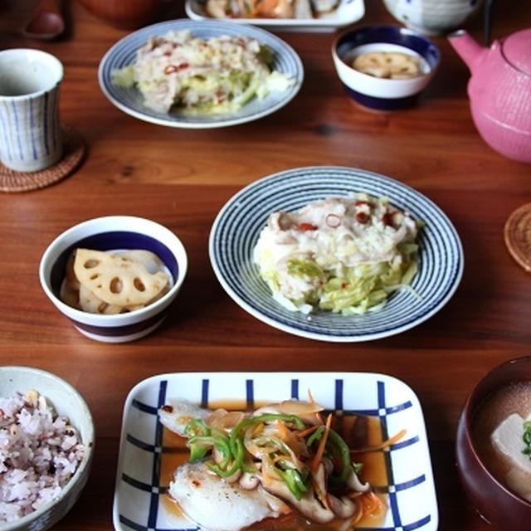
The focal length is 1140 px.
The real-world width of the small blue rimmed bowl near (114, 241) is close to 4.2 in.
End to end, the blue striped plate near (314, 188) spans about 7.6 in.
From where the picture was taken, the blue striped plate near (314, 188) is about 36.7 in away.
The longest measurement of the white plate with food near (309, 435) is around 7.8 in.
